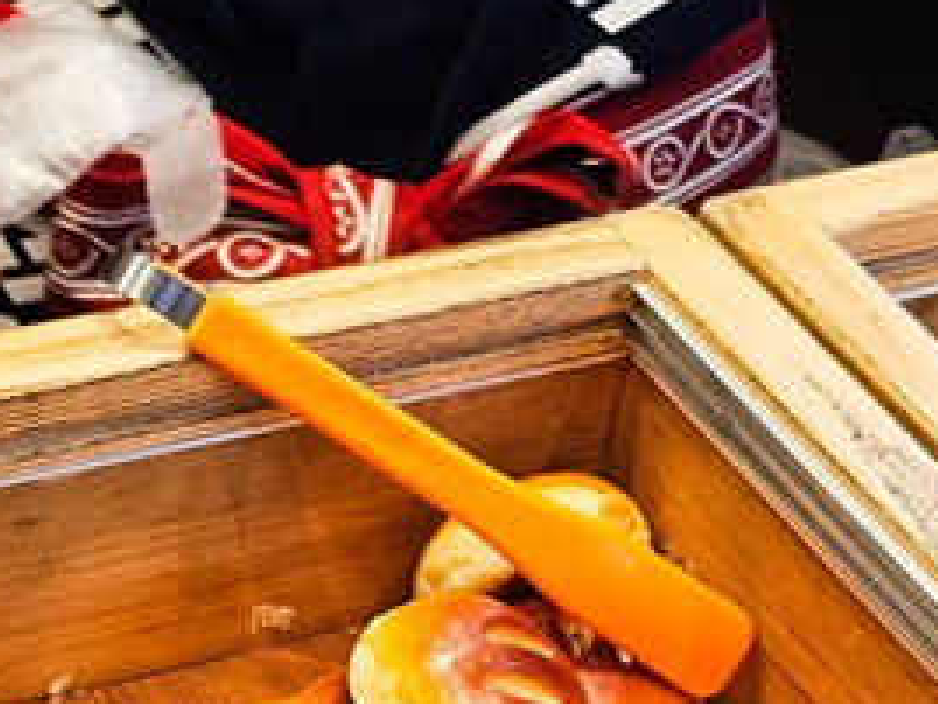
[request] How far into the scene is the orange serving tongs, counting from the camera?
(A) 0.64 metres
(B) 0.34 metres
(C) 1.20 metres
[reply] C
